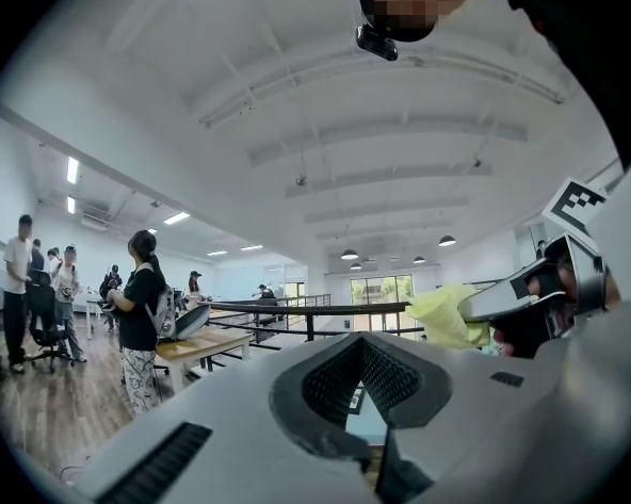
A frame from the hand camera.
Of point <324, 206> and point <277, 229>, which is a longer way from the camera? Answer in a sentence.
Point <324, 206> is deeper.
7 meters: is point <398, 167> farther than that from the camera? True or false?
False
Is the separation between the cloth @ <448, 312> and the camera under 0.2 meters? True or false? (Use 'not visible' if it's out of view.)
True
